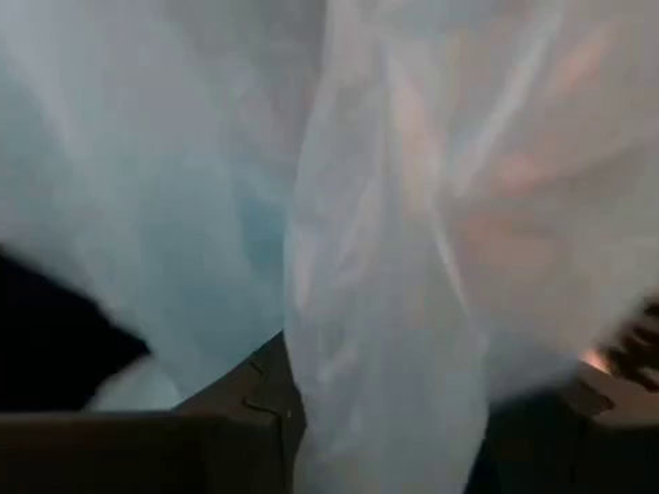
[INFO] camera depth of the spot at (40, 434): 36 mm.
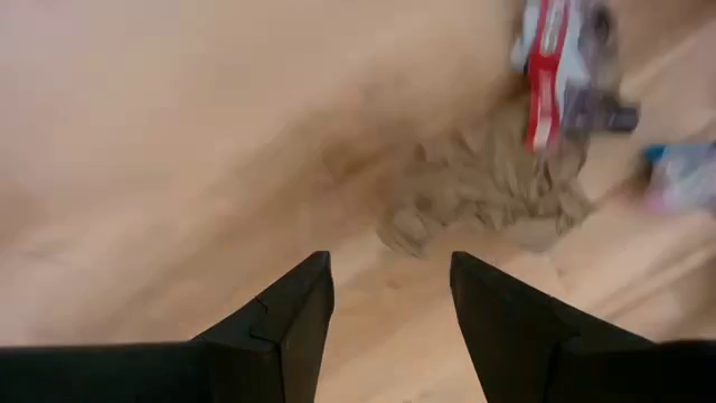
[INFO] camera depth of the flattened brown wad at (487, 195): 173 mm.
